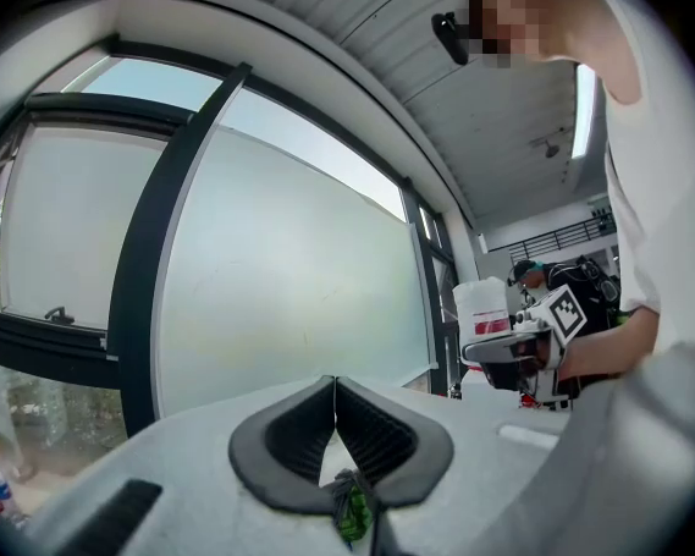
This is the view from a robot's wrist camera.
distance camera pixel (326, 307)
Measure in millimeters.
787
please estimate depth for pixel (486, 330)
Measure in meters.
0.747
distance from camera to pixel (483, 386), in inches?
27.2
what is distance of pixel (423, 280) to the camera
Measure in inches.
59.9
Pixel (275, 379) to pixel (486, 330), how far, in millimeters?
936
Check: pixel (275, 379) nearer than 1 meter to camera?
yes
